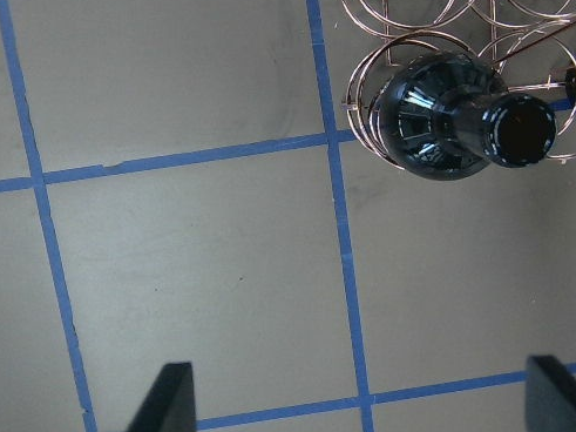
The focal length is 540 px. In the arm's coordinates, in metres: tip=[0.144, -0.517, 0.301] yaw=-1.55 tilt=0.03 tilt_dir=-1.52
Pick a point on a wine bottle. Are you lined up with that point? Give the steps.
Wine bottle: at (449, 117)
Spot straight below the gripper: (321, 207)
Error right in the picture ≈ 0.055 m
Error up in the picture ≈ 0.073 m
Picture right, in the arm's axes = (cos(yaw), sin(yaw)) = (cos(-1.55), sin(-1.55)) = (0.021, -1.000)
Picture up, in the arm's axes = (-sin(yaw), cos(yaw)) = (1.000, 0.021)
Move = error right × picture right + error up × picture up = 0.055 × (0.021, -1.000) + 0.073 × (1.000, 0.021) = (0.074, -0.053) m
Goal = tip + move = (0.144, -0.517) + (0.074, -0.053) = (0.218, -0.570) m
Distance to move = √(0.074² + (-0.053)²) = 0.091 m
Lined up (within 0.02 m)? 0.091 ≥ 0.02, so no
